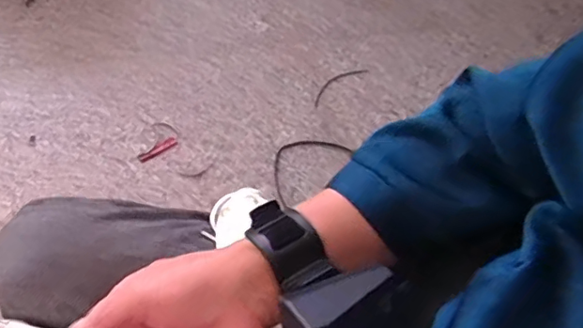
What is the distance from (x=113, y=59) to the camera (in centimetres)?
96.1

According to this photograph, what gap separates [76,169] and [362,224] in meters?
0.664

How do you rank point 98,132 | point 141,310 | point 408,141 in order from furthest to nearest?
1. point 98,132
2. point 408,141
3. point 141,310

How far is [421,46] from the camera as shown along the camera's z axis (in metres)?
1.112

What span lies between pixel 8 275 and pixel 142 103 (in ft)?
1.953

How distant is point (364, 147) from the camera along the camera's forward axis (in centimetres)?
36.9

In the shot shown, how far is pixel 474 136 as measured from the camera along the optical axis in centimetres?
34.3

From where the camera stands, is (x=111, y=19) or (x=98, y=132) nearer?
(x=98, y=132)

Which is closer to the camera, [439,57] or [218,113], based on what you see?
[218,113]

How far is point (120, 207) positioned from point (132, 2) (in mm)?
708

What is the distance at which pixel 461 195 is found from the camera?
34.5 centimetres

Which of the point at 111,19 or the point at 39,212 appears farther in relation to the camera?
the point at 111,19

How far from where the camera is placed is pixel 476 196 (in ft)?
1.131

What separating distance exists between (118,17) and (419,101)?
583 mm

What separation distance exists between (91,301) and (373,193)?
0.700ft

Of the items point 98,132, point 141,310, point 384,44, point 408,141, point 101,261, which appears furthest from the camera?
point 384,44

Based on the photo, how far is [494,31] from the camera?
1153 mm

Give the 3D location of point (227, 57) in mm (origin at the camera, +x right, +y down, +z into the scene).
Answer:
(-121, -198, 1009)

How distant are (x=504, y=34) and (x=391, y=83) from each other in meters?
0.272

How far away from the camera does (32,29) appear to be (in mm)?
950

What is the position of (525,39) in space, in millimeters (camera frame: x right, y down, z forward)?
(446, -244, 1165)

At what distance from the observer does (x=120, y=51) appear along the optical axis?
970mm

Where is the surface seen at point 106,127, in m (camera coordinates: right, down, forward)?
(-0.322, -0.064, 0.909)
